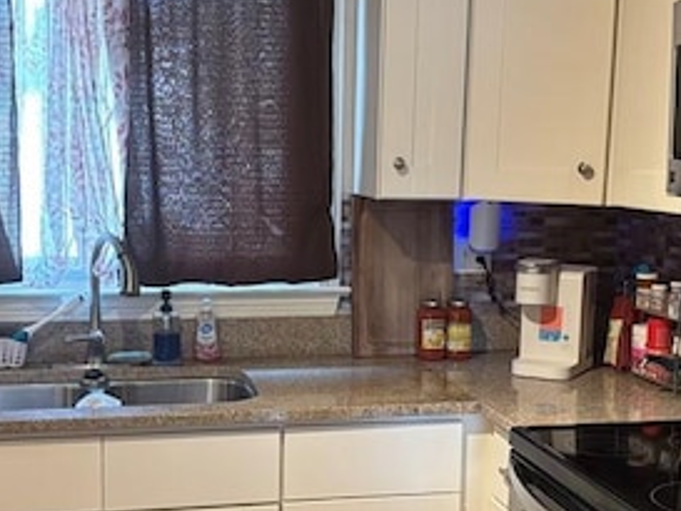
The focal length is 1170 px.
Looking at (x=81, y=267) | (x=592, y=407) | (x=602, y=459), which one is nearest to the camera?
(x=602, y=459)

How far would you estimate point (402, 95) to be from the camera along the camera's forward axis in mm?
3012

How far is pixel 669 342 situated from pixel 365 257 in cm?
87

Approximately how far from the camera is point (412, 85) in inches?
119

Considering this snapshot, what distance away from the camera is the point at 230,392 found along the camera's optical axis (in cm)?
311

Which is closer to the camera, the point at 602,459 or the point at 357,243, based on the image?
the point at 602,459

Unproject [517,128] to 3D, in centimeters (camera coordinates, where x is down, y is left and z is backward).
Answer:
(-32, -45, -298)

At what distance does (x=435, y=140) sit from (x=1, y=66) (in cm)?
113

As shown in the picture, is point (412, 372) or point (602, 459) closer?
point (602, 459)

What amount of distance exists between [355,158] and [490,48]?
540 millimetres

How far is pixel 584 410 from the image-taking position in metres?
2.70

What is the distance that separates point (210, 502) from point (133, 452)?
22cm

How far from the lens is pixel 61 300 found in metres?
3.19

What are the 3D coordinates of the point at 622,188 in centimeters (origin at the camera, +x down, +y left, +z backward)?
(-16, -68, -283)

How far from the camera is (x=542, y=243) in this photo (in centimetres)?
343

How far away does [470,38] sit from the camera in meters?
3.00

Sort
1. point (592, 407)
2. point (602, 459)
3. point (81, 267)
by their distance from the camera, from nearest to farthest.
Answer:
point (602, 459)
point (592, 407)
point (81, 267)

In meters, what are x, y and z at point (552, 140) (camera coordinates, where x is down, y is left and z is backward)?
(-0.29, -0.53, -2.96)

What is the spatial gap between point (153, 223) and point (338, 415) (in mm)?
796

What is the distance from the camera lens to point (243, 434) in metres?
2.70

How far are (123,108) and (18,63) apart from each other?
0.95ft

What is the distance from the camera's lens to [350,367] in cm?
318
